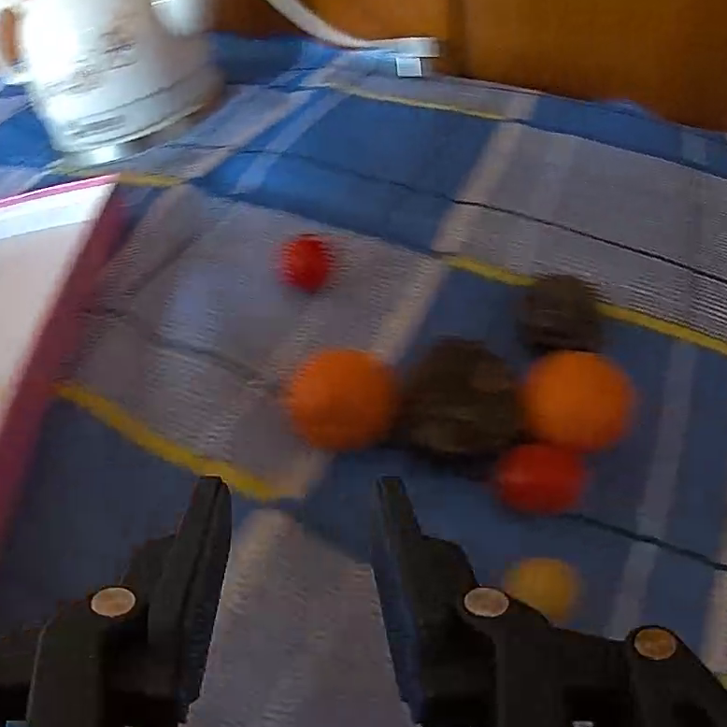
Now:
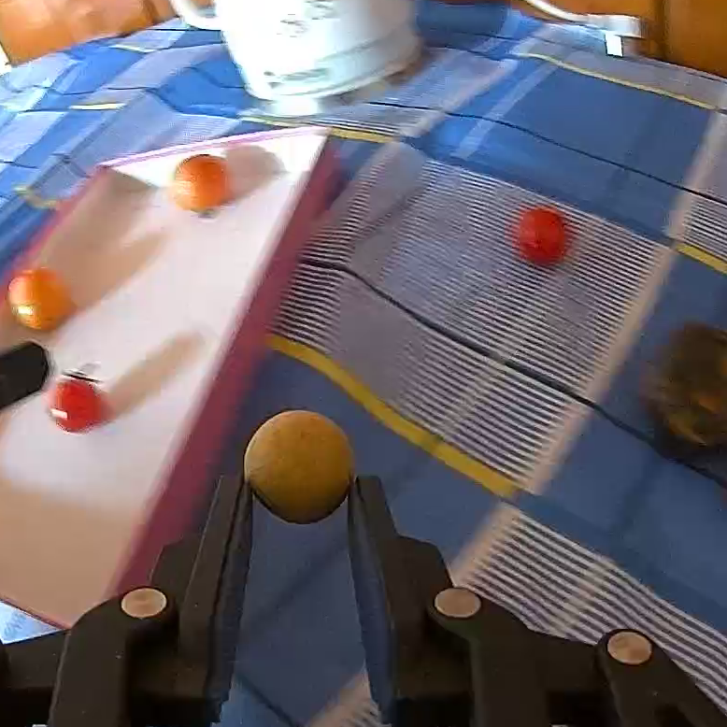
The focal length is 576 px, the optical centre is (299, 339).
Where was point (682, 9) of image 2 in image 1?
[480, 25]
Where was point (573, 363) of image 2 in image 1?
hidden
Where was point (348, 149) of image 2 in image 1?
[136, 195]
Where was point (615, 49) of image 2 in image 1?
[411, 71]
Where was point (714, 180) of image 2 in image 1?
[495, 190]
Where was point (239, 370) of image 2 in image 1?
[28, 416]
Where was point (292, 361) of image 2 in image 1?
[74, 404]
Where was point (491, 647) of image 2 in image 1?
on the gripper
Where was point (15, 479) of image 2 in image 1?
out of view
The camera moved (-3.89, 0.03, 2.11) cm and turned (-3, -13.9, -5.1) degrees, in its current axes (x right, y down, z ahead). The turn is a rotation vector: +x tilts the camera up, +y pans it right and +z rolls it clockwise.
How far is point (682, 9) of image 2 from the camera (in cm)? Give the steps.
Match in image 1: (480, 25)
Lens distortion: too large to triangulate
Estimated depth: about 32.4 cm
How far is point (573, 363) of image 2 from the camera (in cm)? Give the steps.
Match in image 1: hidden, so can't triangulate
Estimated depth: about 21.7 cm
